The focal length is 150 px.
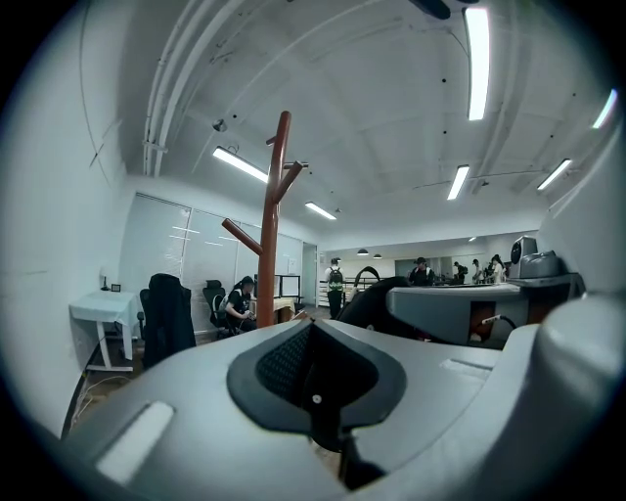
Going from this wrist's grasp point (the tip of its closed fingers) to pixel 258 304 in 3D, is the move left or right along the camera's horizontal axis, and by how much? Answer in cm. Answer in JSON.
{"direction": "left", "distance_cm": 10.6}

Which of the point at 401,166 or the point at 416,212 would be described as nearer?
the point at 401,166

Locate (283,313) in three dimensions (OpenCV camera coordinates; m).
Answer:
(-0.633, 1.343, 2.865)

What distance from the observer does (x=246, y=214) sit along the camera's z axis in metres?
3.14

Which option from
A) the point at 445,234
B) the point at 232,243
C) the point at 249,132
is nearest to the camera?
the point at 249,132

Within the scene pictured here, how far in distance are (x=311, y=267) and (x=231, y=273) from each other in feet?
9.62

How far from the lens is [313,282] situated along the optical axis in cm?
514.1

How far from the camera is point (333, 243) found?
198.76 inches

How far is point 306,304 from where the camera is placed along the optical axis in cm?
493.4

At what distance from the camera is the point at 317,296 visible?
5.04m

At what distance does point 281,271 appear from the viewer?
12.677ft

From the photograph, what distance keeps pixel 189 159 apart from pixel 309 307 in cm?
507.9

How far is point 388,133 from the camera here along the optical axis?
209.1cm

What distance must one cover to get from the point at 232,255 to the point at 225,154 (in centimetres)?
190.3

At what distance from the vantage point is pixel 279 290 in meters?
2.85

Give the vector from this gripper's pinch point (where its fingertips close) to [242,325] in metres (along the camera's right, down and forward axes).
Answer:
(-1.032, 1.044, 1.738)

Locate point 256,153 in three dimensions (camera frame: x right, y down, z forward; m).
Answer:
(-1.090, -1.829, 2.430)

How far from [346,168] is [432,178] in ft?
7.61

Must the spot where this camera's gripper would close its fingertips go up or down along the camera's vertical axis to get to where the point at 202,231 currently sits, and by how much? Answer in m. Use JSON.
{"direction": "up", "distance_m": 0.372}

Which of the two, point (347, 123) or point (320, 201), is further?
point (320, 201)

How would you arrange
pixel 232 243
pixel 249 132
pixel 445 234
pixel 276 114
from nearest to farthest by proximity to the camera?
1. pixel 276 114
2. pixel 249 132
3. pixel 232 243
4. pixel 445 234

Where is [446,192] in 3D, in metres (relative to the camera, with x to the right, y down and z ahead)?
(3.842, -1.637, 3.266)

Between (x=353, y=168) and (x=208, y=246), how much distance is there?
3.49m

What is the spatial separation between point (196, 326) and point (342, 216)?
4956 millimetres

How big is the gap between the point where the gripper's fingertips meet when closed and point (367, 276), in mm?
5290

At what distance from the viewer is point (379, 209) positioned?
439.2 centimetres
